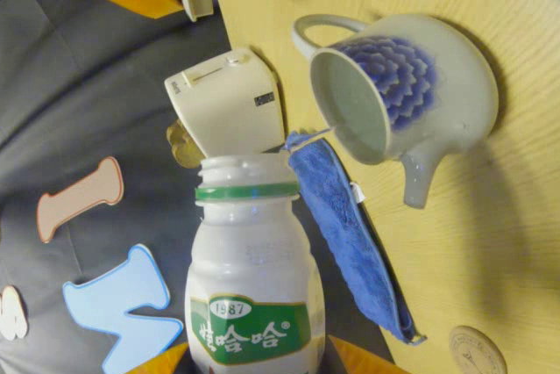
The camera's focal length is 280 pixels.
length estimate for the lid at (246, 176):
3.4 cm
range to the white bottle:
9.4 cm
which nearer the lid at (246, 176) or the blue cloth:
The lid
